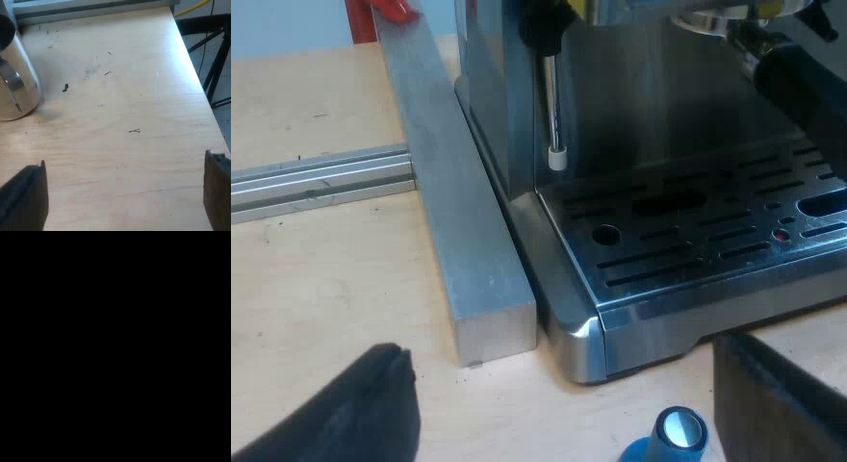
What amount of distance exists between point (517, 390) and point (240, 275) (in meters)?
0.227

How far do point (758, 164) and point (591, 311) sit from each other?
19.4cm

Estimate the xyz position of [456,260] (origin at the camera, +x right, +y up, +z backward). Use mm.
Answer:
(-58, -9, -375)

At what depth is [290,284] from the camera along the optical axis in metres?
0.425

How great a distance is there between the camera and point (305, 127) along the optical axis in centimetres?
55.1

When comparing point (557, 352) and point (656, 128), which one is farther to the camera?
point (656, 128)

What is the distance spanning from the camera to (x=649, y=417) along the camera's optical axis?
354mm

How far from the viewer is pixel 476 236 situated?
1.283 feet

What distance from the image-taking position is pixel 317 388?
36.6 centimetres

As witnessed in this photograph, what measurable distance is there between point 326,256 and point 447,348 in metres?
0.130

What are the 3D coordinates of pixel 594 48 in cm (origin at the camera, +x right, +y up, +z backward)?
(2.9, 12.0, -35.5)

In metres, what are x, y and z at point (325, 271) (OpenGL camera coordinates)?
(-0.163, -0.019, -0.434)

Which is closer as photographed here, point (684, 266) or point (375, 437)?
point (375, 437)

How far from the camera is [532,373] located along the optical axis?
1.228 ft

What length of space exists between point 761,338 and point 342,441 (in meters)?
0.359

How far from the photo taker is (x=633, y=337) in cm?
34.7

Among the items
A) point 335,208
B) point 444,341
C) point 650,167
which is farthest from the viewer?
point 335,208

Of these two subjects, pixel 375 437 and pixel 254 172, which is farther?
pixel 254 172

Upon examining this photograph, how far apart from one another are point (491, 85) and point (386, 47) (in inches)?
9.03

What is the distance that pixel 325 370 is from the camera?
14.76 inches

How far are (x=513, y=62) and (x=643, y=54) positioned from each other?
84mm

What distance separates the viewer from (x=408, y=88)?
20.48 inches

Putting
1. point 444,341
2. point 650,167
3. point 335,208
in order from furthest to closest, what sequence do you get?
point 335,208
point 650,167
point 444,341
